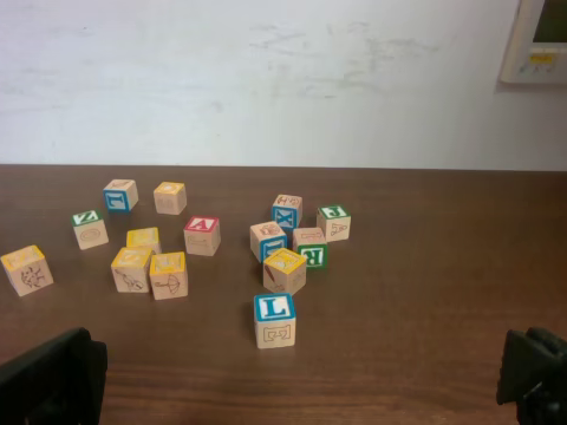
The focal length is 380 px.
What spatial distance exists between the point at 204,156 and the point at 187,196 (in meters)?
0.114

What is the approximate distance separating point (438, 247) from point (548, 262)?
0.116 m

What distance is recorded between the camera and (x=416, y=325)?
332 millimetres

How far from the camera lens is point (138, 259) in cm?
35.7

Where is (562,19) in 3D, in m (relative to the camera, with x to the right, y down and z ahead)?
(0.386, -0.267, 0.523)

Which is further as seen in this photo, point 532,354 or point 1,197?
point 1,197

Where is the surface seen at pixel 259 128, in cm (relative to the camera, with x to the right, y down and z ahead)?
(-3.8, -13.3, 60.3)

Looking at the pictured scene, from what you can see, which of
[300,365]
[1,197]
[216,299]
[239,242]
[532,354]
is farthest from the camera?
[1,197]

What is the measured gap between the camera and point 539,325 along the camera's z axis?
33.4 cm

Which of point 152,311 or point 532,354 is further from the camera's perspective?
point 152,311

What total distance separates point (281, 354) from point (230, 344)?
0.042 meters

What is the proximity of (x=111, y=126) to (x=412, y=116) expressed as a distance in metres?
0.471

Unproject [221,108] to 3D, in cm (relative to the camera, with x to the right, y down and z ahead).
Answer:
(-9.5, -16.0, 58.6)

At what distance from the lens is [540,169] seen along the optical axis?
25.29 inches

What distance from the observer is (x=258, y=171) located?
2.014ft

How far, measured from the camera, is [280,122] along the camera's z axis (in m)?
0.599

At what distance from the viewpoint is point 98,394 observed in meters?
0.086

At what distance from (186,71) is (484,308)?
0.488 meters

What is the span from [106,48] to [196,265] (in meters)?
0.359

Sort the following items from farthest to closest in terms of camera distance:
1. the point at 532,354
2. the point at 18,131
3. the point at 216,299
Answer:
the point at 18,131 → the point at 216,299 → the point at 532,354

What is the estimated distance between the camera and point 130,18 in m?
0.524

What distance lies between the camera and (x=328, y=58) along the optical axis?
0.552 m
